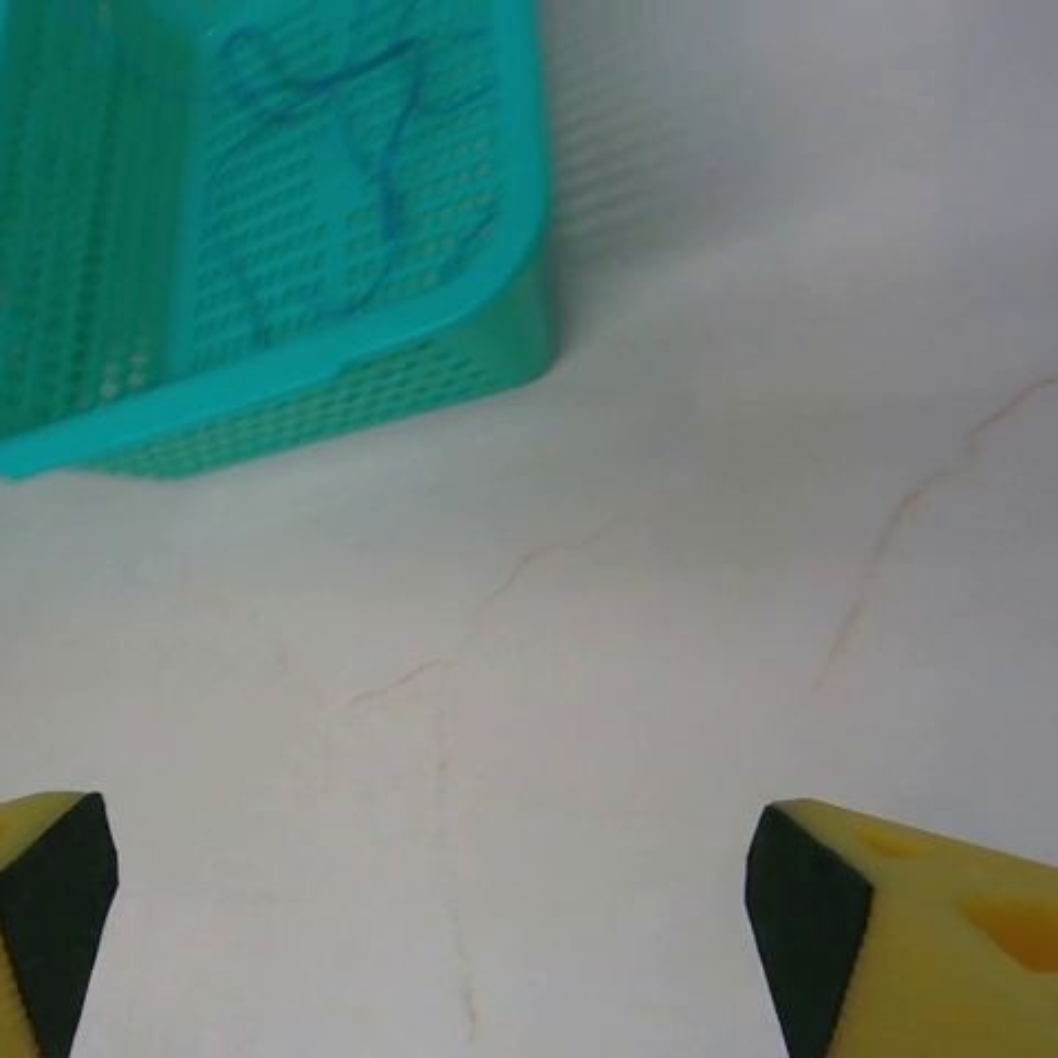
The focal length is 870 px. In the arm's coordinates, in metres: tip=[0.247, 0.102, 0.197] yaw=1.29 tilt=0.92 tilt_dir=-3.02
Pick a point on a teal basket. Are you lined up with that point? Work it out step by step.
Teal basket: at (239, 230)
Where the gripper would land if it went straight down: (728, 847)
Gap right in the image ≈ -0.198 m
Gap up in the image ≈ 0.285 m
Image right, in the arm's axes = (cos(yaw), sin(yaw)) = (cos(1.29), sin(1.29)) = (0.277, 0.961)
Image up, in the arm's axes = (-sin(yaw), cos(yaw)) = (-0.961, 0.277)
Move = gap right * image right + gap up * image up = -0.198 * (0.277, 0.961) + 0.285 * (-0.961, 0.277) = (-0.329, -0.111) m
New position = tip + move = (0.247, 0.102) + (-0.329, -0.111) = (-0.082, -0.009) m
Distance to move = sqrt((-0.329)^2 + (-0.111)^2) = 0.347 m
Lined up (within 0.02 m)? 0.347 >= 0.02, so no
